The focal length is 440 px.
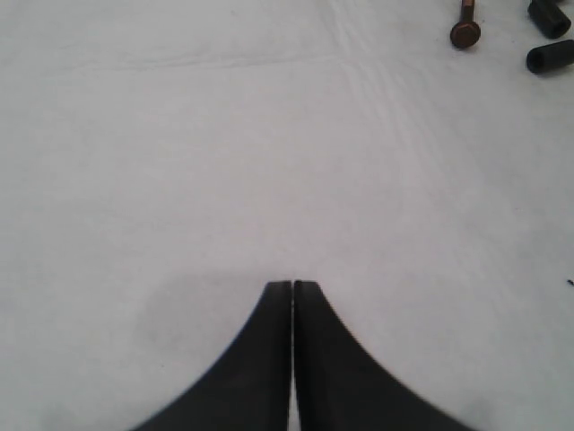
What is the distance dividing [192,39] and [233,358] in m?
0.283

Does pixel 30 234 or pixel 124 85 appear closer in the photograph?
pixel 30 234

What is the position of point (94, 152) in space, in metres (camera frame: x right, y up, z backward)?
(-0.110, 0.025, -0.254)

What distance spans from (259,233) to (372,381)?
0.540 feet

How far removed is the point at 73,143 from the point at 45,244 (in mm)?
66

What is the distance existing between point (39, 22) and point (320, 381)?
0.335 metres

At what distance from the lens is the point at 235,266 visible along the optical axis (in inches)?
8.73

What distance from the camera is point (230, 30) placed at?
327mm

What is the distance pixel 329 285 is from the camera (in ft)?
0.722

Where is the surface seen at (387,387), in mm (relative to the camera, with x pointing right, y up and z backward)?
(15, -30, -70)

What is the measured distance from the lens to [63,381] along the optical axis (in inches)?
7.29

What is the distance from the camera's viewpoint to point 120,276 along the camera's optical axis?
0.214m

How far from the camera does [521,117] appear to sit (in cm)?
30.3

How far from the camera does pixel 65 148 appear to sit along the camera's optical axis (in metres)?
0.253

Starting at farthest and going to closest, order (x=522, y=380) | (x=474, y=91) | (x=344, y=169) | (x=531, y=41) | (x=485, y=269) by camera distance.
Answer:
(x=531, y=41) → (x=474, y=91) → (x=344, y=169) → (x=485, y=269) → (x=522, y=380)

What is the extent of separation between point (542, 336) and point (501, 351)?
0.024 meters

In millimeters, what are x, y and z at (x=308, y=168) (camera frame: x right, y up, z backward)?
(12, 17, -261)

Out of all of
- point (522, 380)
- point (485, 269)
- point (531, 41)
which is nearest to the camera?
point (522, 380)

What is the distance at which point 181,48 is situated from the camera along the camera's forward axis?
311 mm

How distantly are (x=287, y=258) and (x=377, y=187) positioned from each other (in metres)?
0.071

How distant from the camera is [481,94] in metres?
0.313

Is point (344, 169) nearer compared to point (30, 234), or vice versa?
point (30, 234)
